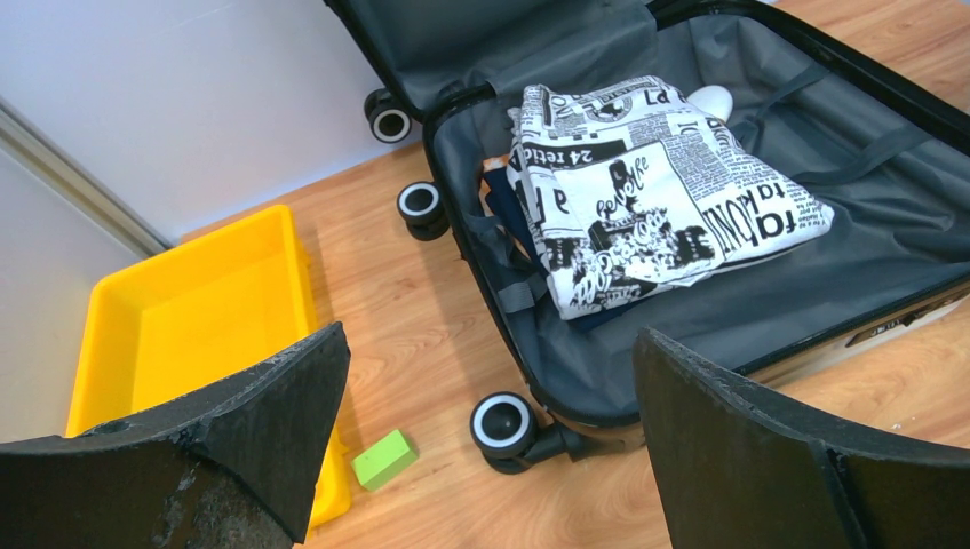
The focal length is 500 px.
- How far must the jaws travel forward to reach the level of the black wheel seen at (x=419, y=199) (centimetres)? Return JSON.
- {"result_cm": 35.0}
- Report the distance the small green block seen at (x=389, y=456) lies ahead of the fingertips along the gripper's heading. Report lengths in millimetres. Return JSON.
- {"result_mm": 68}
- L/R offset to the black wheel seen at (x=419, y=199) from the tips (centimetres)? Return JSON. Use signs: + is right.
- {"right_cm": -8.6}
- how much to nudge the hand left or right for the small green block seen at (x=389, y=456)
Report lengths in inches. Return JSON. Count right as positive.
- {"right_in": -3.5}
